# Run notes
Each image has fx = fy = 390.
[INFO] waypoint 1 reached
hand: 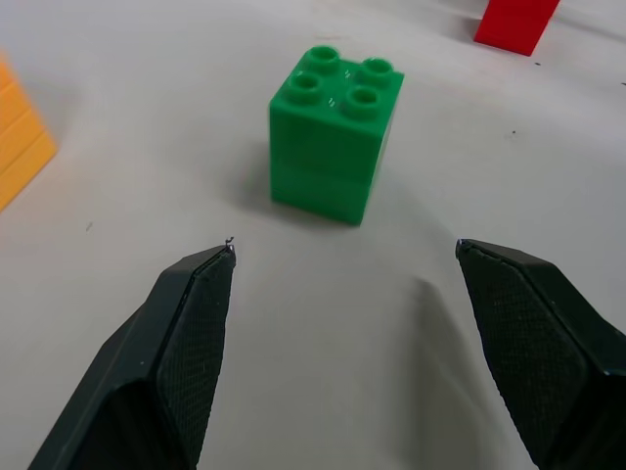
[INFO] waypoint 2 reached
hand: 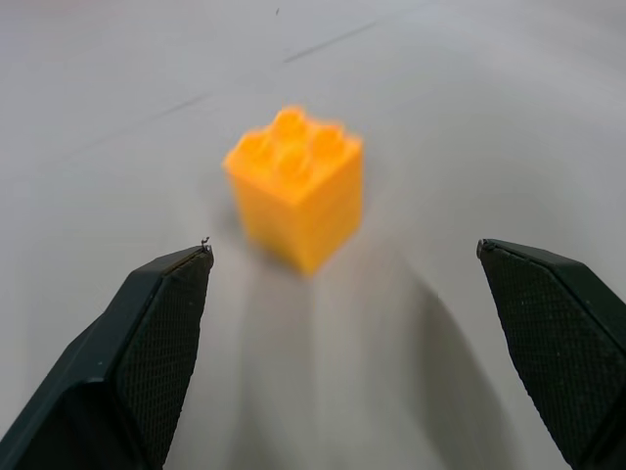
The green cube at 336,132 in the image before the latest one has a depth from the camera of four inches.
